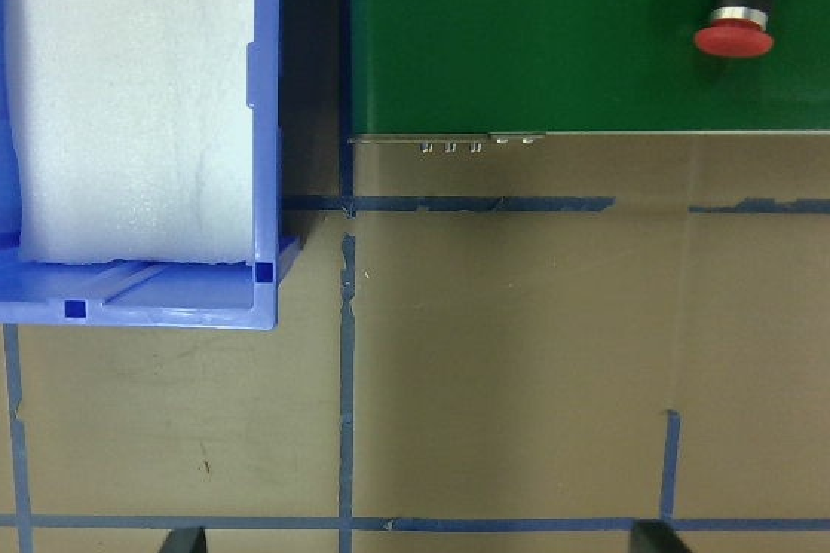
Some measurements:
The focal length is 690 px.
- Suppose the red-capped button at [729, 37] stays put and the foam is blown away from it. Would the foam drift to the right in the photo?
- no
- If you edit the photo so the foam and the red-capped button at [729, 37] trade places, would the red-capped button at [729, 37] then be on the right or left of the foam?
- left
